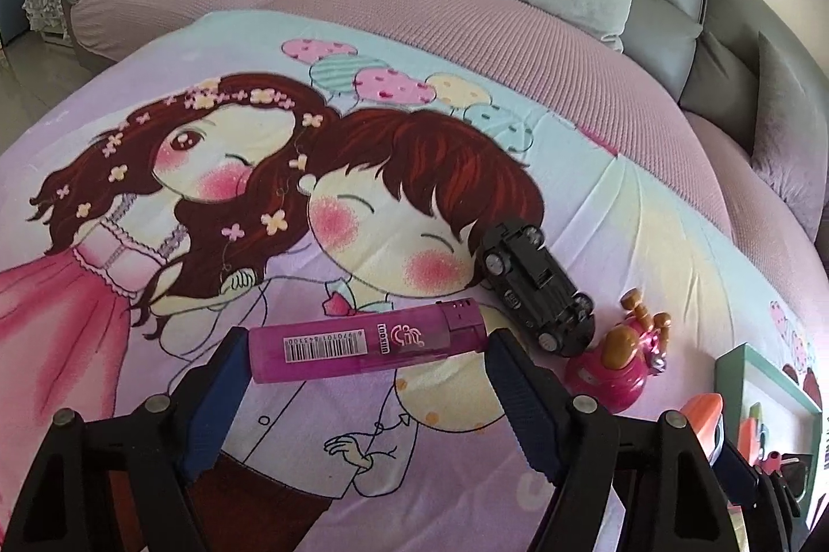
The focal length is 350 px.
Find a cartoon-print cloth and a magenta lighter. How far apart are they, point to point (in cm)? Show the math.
Cartoon-print cloth: at (399, 478), depth: about 11.6 cm
Magenta lighter: at (357, 343), depth: about 10.6 cm
Difference across the image: about 6.4 cm
Depth difference = 11.6 - 10.6 = 1.0 cm
Total distance = sqrt(difference across the image^2 + depth difference^2) = sqrt(6.4^2 + 1.0^2) = 6.5 cm
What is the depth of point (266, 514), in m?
0.100
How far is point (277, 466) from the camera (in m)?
0.112
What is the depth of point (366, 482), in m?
0.114
